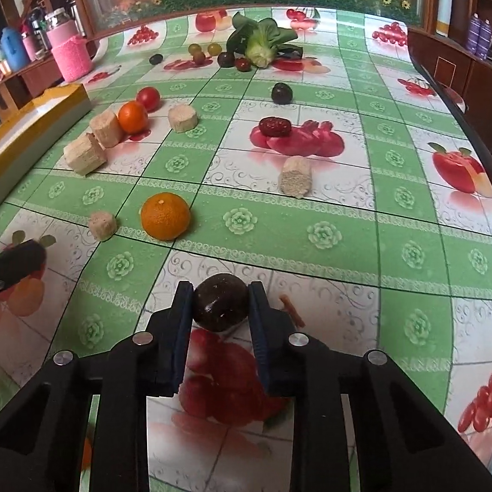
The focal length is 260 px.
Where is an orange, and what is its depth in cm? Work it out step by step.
Position in the image: (164, 216)
Endpoints: (144, 230), (186, 202)
Apparent span = sqrt((186 - 144)^2 + (230 - 202)^2) = 50 px
Real span ≈ 3.3 cm
Depth = focal length * real span / apparent span = 260 * 3.3 / 50 = 17.2 cm
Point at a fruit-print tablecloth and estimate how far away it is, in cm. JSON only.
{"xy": [327, 235], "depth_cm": 16.1}
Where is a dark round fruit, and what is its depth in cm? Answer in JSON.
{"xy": [220, 306], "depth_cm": 10.7}
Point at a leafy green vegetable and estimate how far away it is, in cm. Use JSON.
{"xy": [260, 42], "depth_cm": 32.2}
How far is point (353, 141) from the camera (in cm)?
21.4
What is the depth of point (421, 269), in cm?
13.2
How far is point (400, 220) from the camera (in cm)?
15.7
